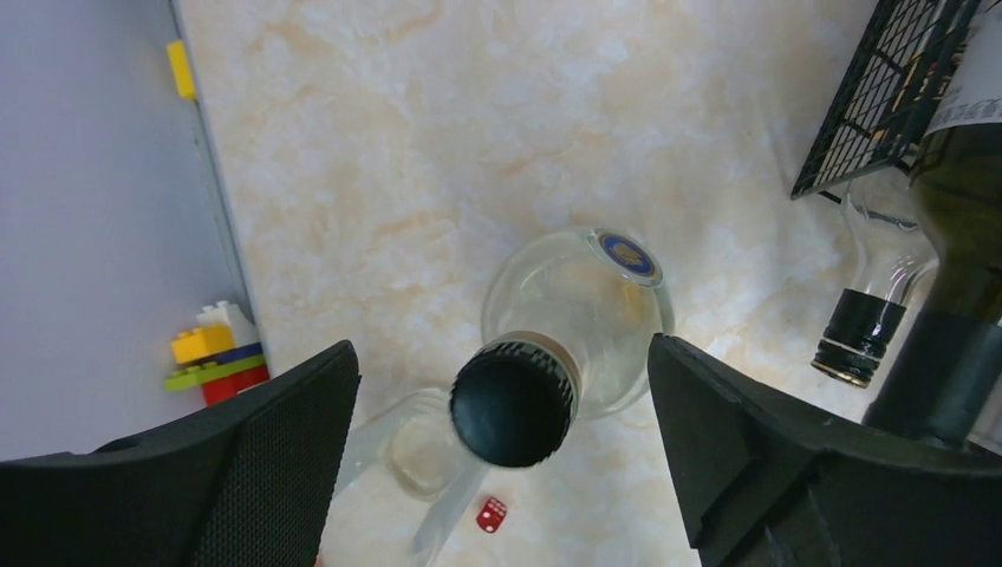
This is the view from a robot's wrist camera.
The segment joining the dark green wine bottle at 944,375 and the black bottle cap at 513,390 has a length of 16.2 centimetres.
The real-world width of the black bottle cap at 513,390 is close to 2.9 centimetres.
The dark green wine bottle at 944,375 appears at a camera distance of 17.5 centimetres.
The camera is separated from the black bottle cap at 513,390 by 11.4 centimetres.
